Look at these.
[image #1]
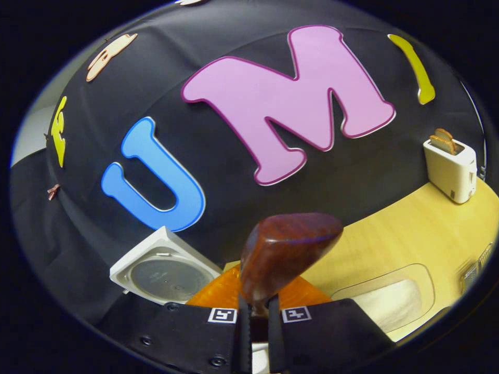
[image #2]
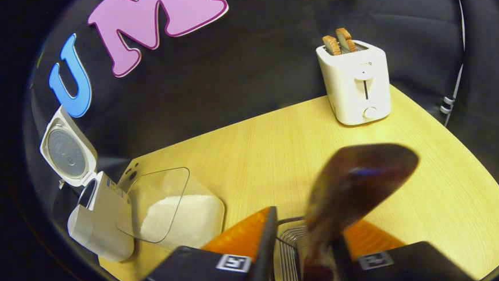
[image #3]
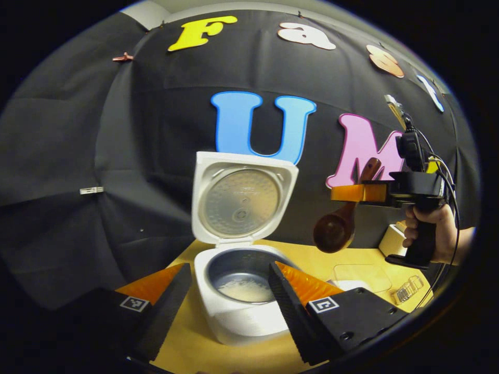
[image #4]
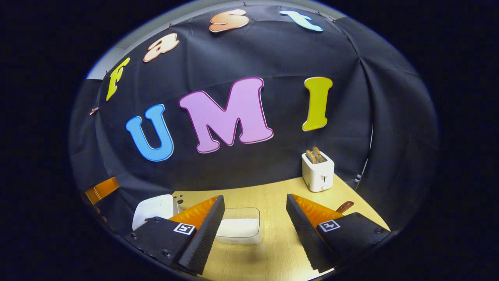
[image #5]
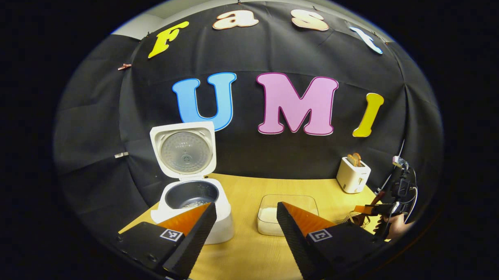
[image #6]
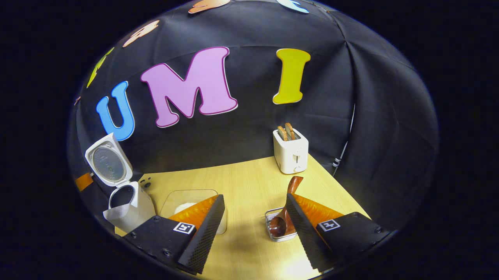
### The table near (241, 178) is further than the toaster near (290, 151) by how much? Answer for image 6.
The camera's distance to the table near (241, 178) is greater than its distance to the toaster near (290, 151) by 8.2 cm.

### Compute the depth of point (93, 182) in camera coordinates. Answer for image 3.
The picture puts point (93, 182) at a depth of 44.5 cm.

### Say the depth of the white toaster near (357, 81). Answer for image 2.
The depth at the white toaster near (357, 81) is 27.4 cm.

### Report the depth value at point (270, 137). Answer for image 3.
The distance from the camera to point (270, 137) is 51.3 cm.

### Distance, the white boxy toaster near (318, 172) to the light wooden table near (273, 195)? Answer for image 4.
The segment joining the white boxy toaster near (318, 172) and the light wooden table near (273, 195) has a length of 27.2 cm.

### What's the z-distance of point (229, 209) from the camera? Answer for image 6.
The depth at point (229, 209) is 39.9 cm.

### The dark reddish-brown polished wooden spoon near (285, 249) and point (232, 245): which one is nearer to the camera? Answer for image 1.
Of the dark reddish-brown polished wooden spoon near (285, 249) and point (232, 245), the shallower in depth is the dark reddish-brown polished wooden spoon near (285, 249).

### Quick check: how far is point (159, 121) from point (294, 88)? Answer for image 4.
Going straight from point (159, 121) to point (294, 88) covers 61.9 cm.

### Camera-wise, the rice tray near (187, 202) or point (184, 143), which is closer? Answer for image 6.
Of point (184, 143) and the rice tray near (187, 202), the one nearer the lens is the rice tray near (187, 202).

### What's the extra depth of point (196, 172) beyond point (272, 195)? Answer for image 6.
With point (272, 195) set to zero depth, point (196, 172) sits at 20.6 cm.

